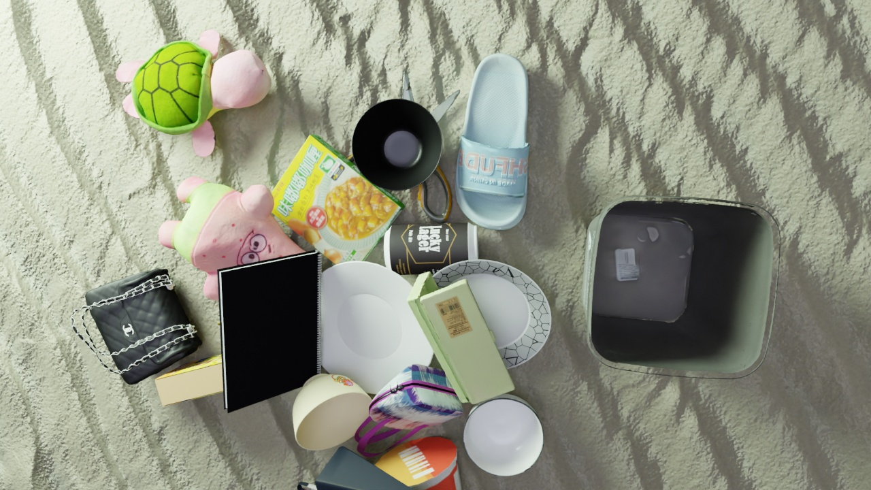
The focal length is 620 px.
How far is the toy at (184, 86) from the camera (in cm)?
89.3
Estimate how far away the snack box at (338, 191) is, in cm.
90.6
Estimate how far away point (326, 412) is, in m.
0.873
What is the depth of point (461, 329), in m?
0.817
